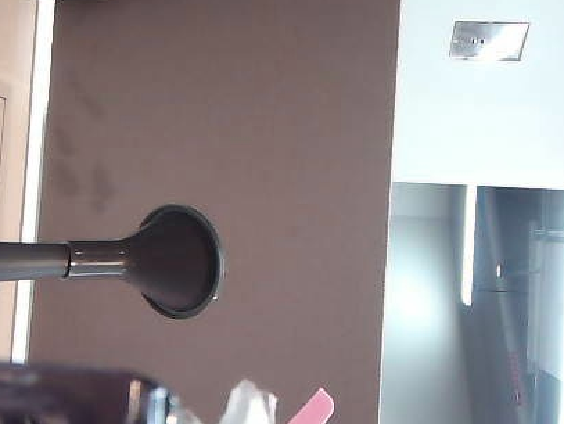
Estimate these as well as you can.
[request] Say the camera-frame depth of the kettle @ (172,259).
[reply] approximately 11.6 inches
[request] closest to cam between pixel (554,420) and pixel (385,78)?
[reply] pixel (385,78)
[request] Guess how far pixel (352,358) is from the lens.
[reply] approximately 22.7 inches
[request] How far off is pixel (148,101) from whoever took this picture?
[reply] approximately 23.2 inches
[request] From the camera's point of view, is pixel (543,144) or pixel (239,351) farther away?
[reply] pixel (543,144)
